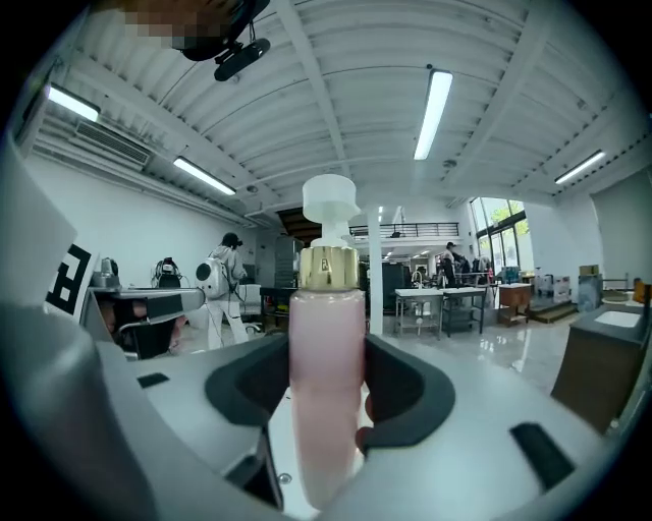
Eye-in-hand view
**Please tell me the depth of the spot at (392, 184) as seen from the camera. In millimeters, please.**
Looks like 2746 millimeters.

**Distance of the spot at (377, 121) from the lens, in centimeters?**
Close to 143.9 centimeters.

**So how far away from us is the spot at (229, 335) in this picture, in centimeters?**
The depth is 238.1 centimeters.

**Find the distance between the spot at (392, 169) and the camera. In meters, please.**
Maybe 2.374 meters.

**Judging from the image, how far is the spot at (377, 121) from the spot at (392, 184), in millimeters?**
The distance is about 1477 millimeters.

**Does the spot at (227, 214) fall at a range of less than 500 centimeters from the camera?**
Yep

